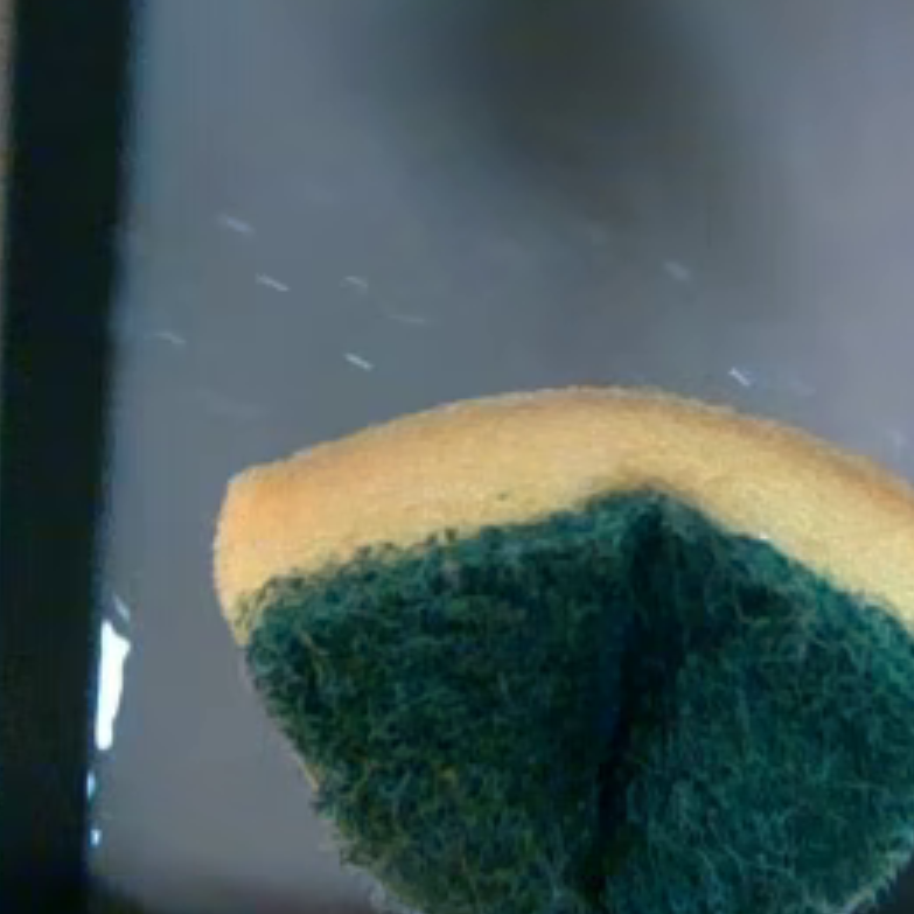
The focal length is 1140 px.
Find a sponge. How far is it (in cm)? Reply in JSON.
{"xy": [635, 642], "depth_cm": 7.4}
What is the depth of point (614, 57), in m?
0.213
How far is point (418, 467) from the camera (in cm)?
7.6
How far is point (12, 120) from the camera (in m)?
0.173
